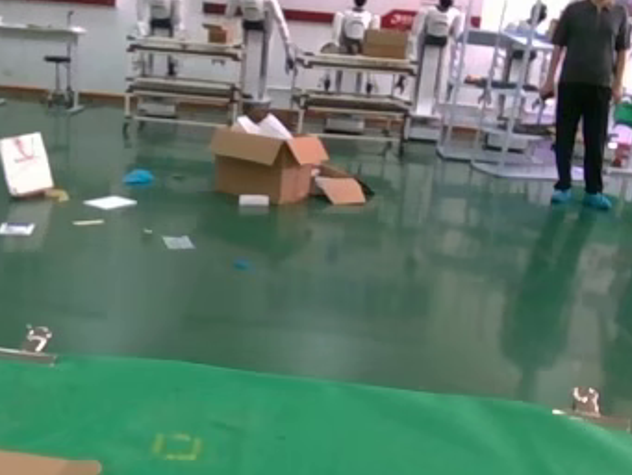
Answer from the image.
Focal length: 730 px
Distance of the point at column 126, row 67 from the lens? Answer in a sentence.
Its depth is about 6.3 m.
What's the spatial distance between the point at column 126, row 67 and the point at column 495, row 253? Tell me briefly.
Looks like 4.0 m.
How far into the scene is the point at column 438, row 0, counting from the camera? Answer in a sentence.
I'd estimate 6.1 m.
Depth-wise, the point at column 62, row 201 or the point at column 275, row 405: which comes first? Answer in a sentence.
The point at column 275, row 405 sits closer.
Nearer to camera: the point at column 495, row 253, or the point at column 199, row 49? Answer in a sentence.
The nearer one is the point at column 495, row 253.
